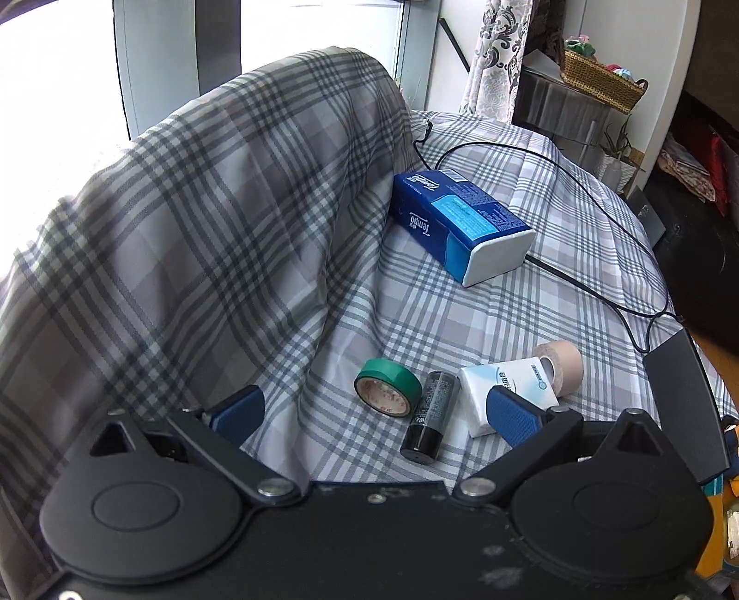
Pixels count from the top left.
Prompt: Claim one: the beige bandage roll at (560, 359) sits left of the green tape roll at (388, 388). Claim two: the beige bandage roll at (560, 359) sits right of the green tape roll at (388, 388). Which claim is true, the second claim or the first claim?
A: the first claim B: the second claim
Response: B

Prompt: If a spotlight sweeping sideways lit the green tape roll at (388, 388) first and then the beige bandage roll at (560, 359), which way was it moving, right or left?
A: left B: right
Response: B

